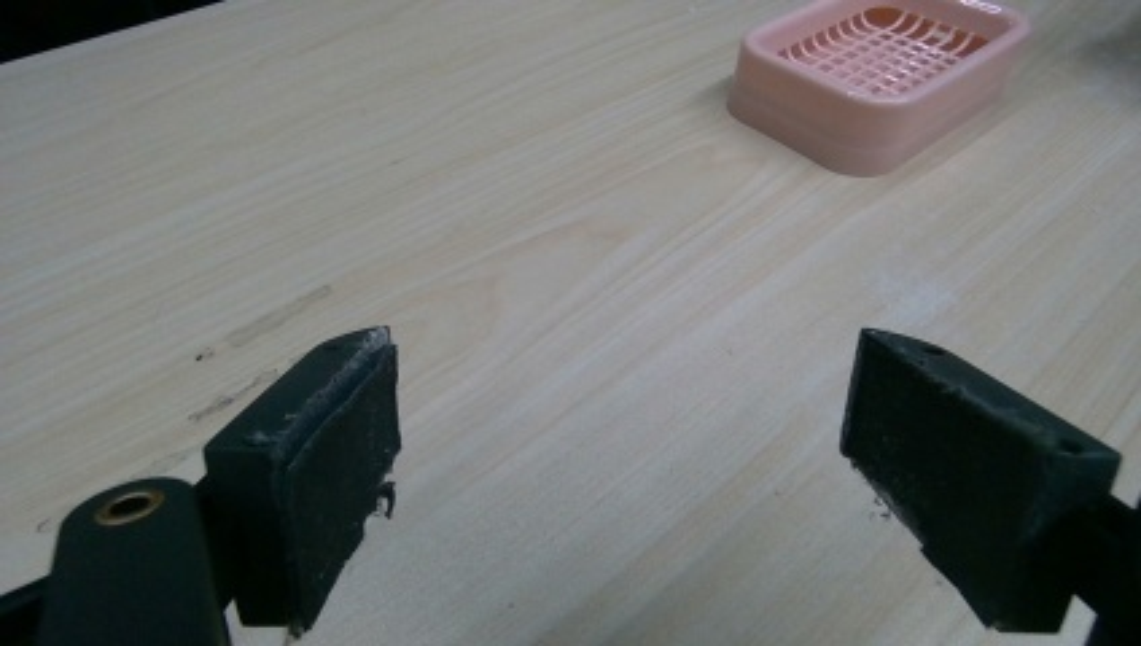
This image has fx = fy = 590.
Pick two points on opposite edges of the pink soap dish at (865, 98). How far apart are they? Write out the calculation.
True size ≈ 12.9 cm
Opposite edges: (733, 87), (1002, 87)
Size in pixels = 1002 - 733 = 269 px
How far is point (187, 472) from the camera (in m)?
0.174
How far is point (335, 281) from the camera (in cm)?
22.3
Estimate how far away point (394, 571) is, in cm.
15.6
